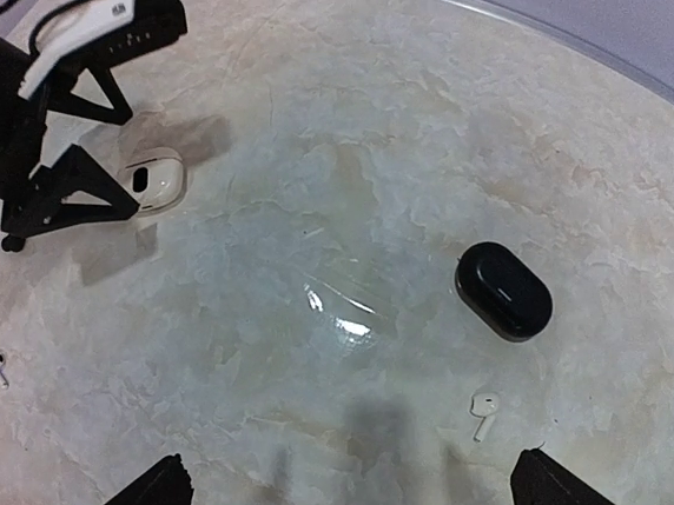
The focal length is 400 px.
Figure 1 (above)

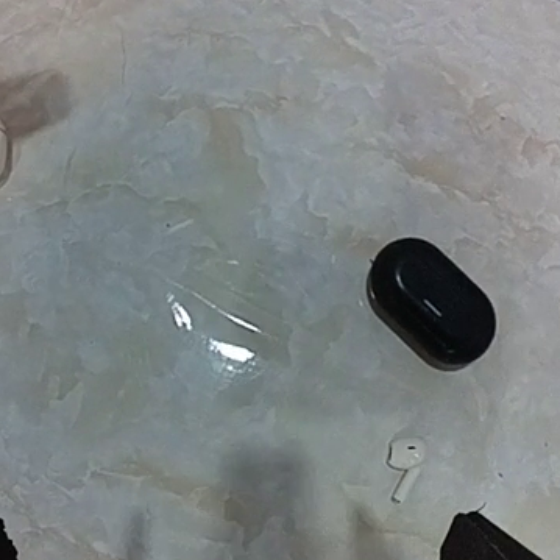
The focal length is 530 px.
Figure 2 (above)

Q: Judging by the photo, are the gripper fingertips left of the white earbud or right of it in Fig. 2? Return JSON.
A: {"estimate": "left"}
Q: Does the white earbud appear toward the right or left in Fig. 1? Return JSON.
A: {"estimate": "right"}
